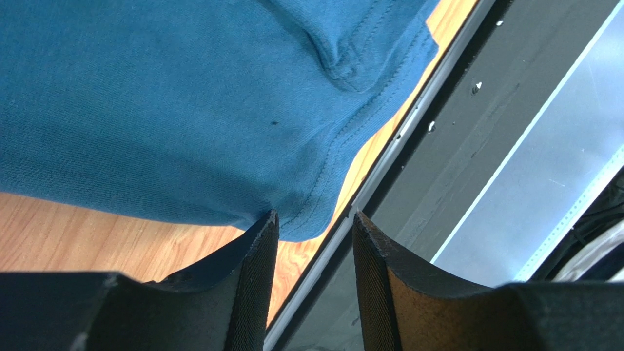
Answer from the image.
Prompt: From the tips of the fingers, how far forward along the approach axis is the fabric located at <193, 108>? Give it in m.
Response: 0.013 m

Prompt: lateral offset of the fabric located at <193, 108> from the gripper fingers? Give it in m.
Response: left by 0.045 m

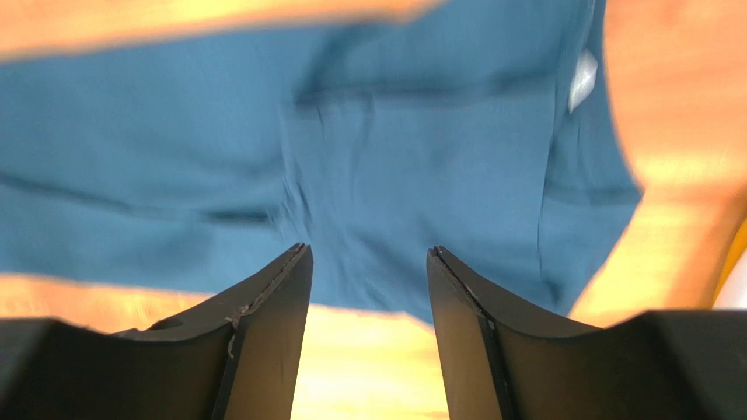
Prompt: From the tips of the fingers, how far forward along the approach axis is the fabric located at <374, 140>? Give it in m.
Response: 0.127 m

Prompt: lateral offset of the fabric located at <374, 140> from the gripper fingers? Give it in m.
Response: right by 0.005 m

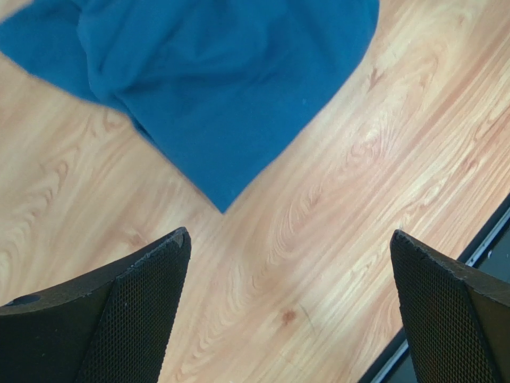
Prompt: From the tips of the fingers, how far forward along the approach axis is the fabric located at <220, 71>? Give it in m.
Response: 0.216 m

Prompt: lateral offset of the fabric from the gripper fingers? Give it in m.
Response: left by 0.067 m

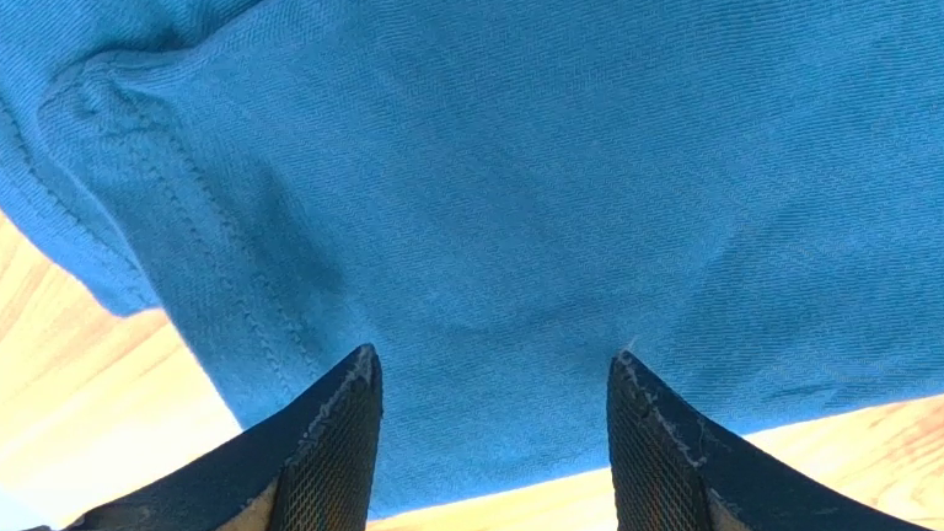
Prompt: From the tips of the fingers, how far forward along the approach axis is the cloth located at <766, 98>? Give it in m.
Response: 0.014 m

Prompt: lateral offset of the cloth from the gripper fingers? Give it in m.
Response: right by 0.041 m

